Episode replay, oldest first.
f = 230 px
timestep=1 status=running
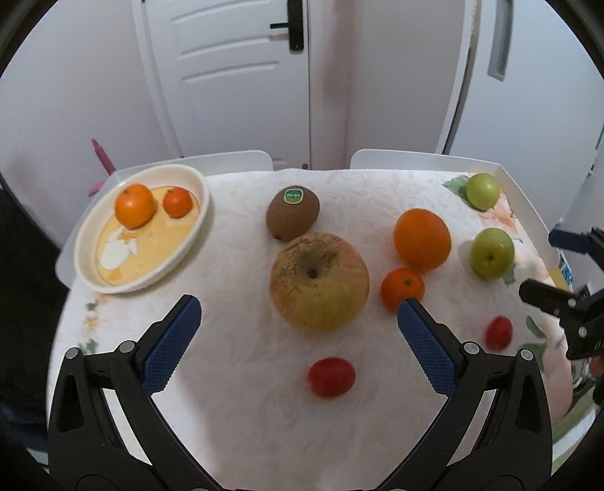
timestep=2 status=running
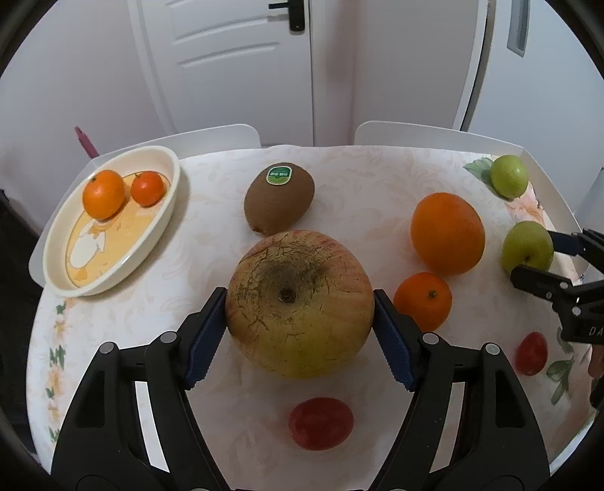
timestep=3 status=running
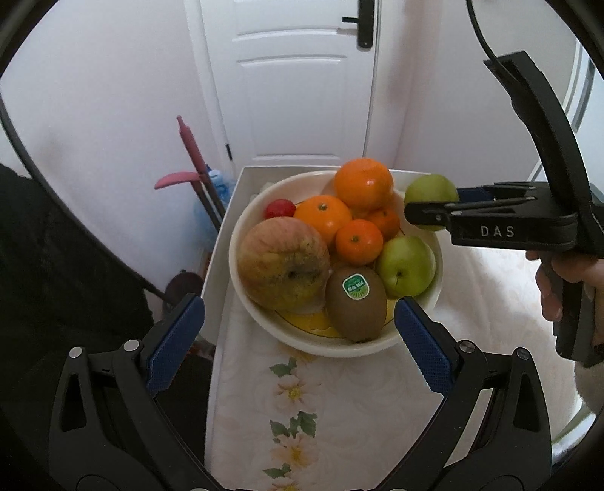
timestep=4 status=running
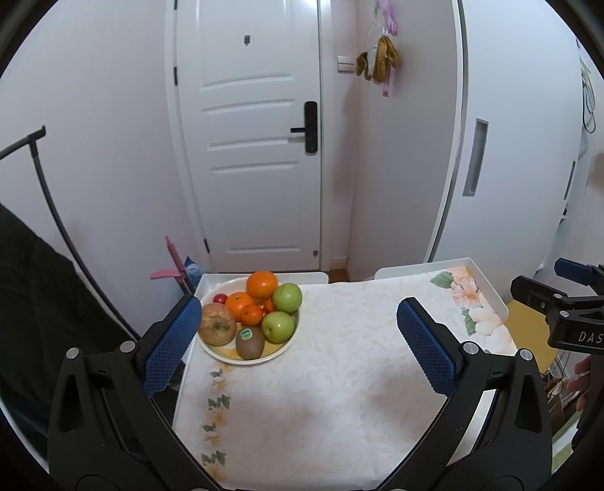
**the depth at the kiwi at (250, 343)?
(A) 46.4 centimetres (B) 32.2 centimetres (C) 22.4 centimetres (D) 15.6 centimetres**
(B) 32.2 centimetres

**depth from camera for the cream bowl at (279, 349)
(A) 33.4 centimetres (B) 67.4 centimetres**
(A) 33.4 centimetres

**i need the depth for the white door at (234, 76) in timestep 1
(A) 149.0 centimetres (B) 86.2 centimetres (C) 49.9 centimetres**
(B) 86.2 centimetres

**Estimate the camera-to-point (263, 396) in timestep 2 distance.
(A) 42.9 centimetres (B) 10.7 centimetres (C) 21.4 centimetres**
(B) 10.7 centimetres

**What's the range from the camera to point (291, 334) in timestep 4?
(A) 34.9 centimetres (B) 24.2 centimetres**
(A) 34.9 centimetres

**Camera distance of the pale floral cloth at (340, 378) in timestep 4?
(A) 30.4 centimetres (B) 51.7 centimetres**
(A) 30.4 centimetres

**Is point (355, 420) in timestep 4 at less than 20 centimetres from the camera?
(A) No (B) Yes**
(A) No

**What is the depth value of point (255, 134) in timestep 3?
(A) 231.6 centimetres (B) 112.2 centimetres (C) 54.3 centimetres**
(B) 112.2 centimetres

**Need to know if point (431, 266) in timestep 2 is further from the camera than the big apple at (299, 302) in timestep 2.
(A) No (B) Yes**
(B) Yes

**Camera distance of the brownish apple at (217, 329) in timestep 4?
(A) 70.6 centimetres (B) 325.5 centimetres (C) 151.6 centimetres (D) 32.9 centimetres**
(D) 32.9 centimetres

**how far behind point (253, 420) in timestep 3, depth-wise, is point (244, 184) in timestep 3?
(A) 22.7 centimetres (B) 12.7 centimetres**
(B) 12.7 centimetres

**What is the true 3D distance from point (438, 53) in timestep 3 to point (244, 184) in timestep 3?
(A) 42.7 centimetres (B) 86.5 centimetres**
(B) 86.5 centimetres

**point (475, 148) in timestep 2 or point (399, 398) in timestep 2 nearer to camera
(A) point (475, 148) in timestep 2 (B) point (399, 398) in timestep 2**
(B) point (399, 398) in timestep 2

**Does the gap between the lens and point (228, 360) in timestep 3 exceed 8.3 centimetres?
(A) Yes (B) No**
(A) Yes

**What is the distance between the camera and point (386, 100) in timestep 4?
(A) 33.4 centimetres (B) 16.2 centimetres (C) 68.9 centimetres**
(C) 68.9 centimetres

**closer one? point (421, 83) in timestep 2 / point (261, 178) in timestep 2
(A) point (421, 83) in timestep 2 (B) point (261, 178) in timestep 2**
(B) point (261, 178) in timestep 2

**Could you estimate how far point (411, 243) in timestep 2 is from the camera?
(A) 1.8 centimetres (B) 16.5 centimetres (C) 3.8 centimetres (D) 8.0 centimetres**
(B) 16.5 centimetres

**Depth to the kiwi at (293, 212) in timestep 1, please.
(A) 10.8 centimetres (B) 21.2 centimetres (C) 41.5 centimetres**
(B) 21.2 centimetres

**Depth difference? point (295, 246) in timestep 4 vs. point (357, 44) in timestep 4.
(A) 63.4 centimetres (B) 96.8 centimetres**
(A) 63.4 centimetres

